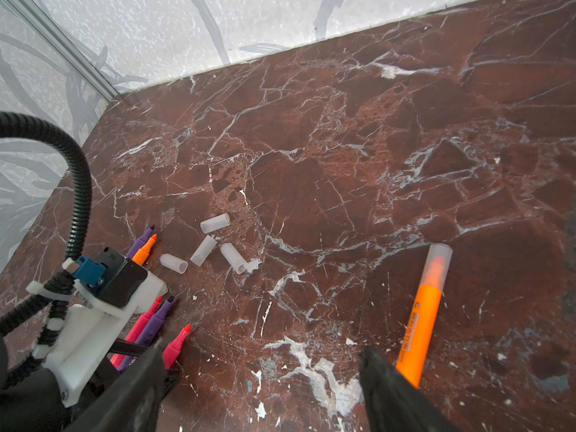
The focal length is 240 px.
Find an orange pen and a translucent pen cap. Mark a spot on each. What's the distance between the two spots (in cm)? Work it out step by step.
Orange pen: at (426, 303), depth ~ 18.6 cm
Translucent pen cap: at (433, 276), depth ~ 19.1 cm
Offset in the image plane ~ 2.0 cm
Depth offset = 19.1 - 18.6 = 0.5 cm
Straight-line distance = sqrt(offset in the image plane**2 + depth offset**2) = sqrt(2.0**2 + 0.5**2) = 2.1 cm
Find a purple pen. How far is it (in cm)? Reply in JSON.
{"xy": [150, 330], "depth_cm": 27.7}
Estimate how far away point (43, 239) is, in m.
0.48
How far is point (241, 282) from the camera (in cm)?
27.1
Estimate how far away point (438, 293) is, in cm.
18.7
